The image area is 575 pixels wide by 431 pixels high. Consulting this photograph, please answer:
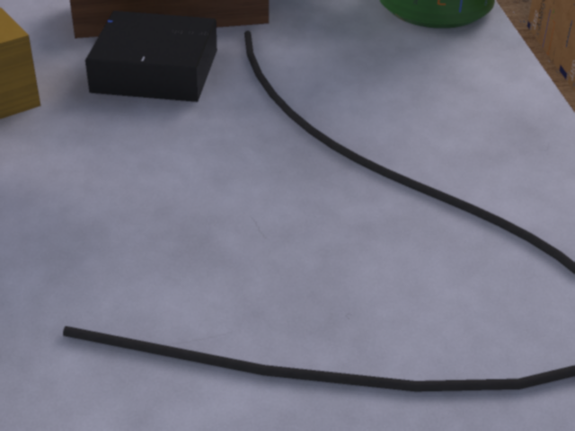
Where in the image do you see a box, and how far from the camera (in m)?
(152,56), 0.521 m

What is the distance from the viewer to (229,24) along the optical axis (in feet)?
1.943

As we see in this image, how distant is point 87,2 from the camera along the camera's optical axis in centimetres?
56.6

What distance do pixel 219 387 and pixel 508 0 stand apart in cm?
248.5

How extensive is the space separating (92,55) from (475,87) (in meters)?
0.210

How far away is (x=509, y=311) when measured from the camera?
1.333ft

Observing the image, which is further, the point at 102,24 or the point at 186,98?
the point at 102,24

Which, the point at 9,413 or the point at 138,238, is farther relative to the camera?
the point at 138,238

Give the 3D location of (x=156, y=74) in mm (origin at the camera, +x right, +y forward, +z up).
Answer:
(-69, 518, 75)

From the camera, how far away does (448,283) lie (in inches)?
16.49

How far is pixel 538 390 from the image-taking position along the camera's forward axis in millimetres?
373

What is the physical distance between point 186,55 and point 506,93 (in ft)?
0.580

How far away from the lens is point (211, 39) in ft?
1.797

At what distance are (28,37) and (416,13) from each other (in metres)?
0.230

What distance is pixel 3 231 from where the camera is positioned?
0.441m

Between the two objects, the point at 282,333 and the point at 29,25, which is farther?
the point at 29,25

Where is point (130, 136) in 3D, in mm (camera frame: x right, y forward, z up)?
(-80, 500, 40)

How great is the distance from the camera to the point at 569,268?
0.425 meters
